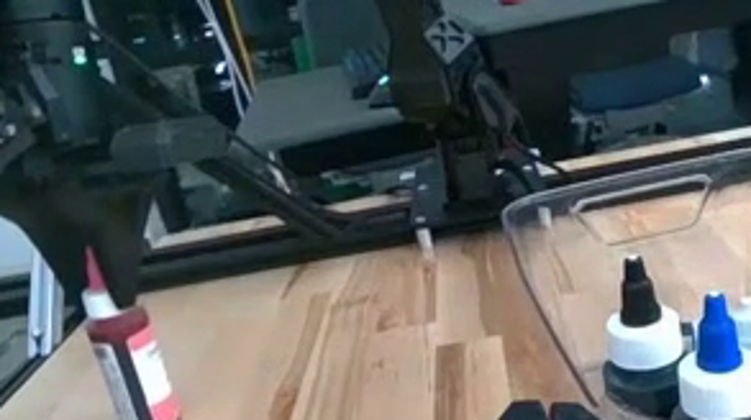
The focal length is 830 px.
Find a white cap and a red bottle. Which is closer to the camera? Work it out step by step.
White cap: pixel (647, 349), depth ≈ 30.8 cm
Red bottle: pixel (116, 326), depth ≈ 47.6 cm
Compare the depths: 30.8 < 47.6
Answer: white cap
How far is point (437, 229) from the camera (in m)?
0.76
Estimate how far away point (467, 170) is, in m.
0.75
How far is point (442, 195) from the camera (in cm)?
78.6
